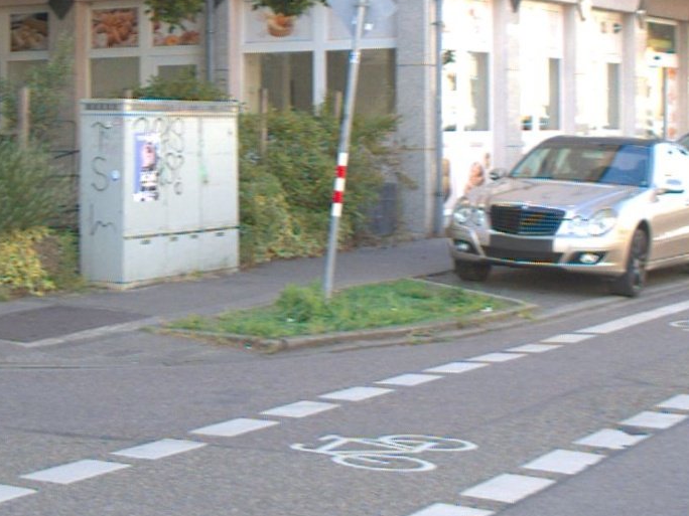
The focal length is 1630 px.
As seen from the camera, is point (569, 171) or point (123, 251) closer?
point (123, 251)

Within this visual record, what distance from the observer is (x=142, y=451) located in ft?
25.3

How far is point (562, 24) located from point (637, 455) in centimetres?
1867

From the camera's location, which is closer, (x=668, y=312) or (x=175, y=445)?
(x=175, y=445)

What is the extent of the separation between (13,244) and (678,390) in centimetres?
635

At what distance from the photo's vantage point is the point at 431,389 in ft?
31.7

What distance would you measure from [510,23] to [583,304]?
9514 millimetres

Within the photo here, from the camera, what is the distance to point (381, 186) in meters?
19.9

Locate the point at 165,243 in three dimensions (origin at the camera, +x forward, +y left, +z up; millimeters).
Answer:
(15114, 1654, 117)

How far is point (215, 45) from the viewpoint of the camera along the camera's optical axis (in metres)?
22.8

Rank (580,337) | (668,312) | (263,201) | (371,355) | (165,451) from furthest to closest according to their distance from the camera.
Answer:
(263,201)
(668,312)
(580,337)
(371,355)
(165,451)

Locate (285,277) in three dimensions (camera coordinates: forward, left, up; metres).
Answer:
(15.71, 0.57, -0.18)

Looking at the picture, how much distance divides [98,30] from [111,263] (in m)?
10.2

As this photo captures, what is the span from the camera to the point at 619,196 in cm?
1601

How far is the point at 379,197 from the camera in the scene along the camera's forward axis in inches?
760

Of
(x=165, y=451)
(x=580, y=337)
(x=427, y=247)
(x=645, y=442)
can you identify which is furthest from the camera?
(x=427, y=247)

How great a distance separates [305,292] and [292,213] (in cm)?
503

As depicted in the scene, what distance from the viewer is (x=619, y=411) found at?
904 centimetres

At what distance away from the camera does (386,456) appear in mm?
7611

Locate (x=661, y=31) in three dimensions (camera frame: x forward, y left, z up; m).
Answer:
(29.94, -5.66, 3.90)

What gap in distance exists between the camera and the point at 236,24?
2280 cm

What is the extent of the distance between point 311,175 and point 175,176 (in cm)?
376

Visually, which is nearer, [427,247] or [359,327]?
[359,327]
